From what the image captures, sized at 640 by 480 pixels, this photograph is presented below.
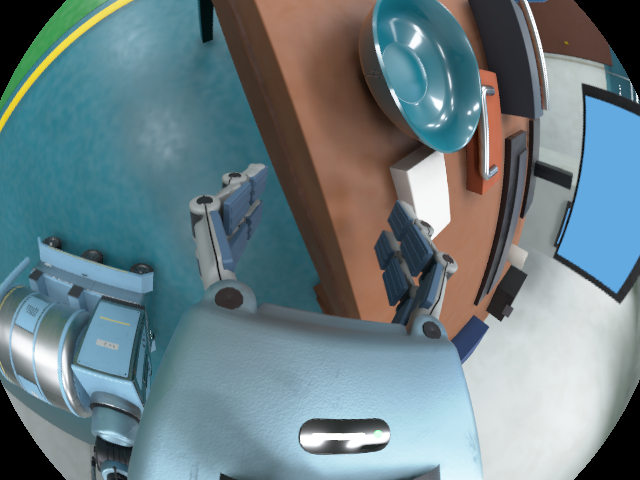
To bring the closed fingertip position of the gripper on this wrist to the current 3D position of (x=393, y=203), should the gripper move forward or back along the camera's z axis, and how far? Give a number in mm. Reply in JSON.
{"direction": "forward", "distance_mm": 54}

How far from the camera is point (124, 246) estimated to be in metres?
0.68

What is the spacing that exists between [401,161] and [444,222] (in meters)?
0.10

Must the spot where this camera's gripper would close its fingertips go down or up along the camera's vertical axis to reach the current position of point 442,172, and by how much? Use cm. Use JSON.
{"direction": "up", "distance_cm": 5.3}

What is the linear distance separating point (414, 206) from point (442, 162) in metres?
0.06

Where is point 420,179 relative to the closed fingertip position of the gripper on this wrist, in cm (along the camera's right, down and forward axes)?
(8.8, -3.9, 2.5)

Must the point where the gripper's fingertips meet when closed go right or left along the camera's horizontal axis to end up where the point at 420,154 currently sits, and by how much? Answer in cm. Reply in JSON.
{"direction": "right", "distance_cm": 9.2}

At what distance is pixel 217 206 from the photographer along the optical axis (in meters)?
0.08

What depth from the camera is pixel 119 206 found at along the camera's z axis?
609 mm

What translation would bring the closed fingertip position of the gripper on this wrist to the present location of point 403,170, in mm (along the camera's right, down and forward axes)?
(68, -44, 18)

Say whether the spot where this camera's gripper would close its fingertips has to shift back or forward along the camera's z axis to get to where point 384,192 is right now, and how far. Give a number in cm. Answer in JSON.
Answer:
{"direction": "forward", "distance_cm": 4.3}

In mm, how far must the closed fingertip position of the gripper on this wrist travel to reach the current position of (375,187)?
67

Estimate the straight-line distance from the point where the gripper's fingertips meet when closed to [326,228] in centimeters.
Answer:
5.4

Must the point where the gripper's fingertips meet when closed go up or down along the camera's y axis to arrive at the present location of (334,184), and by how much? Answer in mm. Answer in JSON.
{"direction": "up", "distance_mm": 28}

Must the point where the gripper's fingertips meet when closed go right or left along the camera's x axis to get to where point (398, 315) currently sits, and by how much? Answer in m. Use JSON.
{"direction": "right", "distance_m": 0.040}

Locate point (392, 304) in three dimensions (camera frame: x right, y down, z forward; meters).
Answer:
(0.046, 0.041, 0.125)

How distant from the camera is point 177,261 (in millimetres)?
836

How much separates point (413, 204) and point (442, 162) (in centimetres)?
5.8

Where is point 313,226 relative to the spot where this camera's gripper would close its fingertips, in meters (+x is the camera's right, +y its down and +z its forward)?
(-0.012, 0.001, 0.084)

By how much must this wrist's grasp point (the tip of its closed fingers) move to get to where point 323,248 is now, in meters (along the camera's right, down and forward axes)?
(0.000, 0.026, 0.102)
